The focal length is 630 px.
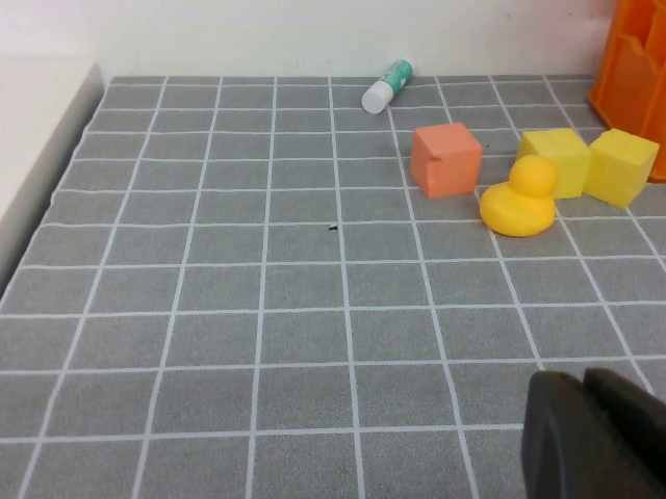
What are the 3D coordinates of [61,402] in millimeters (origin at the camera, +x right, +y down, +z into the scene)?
(-134, 73, 319)

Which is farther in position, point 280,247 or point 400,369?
point 280,247

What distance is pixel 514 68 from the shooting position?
0.585 meters

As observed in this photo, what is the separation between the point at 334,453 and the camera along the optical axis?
0.296 meters

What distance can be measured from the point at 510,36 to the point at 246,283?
13.90 inches

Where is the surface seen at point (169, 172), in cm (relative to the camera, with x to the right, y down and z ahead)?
(-12.0, -6.5, 47.4)

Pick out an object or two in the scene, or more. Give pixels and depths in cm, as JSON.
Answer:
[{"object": "grey gridded table", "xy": [260, 311], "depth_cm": 36.5}]

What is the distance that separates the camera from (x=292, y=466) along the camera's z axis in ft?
0.956

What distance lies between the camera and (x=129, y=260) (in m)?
0.399

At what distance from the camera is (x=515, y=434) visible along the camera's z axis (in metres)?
0.303

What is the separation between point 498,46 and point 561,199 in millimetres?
200

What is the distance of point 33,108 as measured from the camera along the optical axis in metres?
0.514

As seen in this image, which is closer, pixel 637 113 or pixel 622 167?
pixel 622 167

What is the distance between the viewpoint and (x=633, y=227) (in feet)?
1.372

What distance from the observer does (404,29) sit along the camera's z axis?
22.16 inches

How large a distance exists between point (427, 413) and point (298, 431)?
6.4cm

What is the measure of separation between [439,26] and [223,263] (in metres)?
0.313

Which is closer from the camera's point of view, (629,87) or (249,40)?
(629,87)
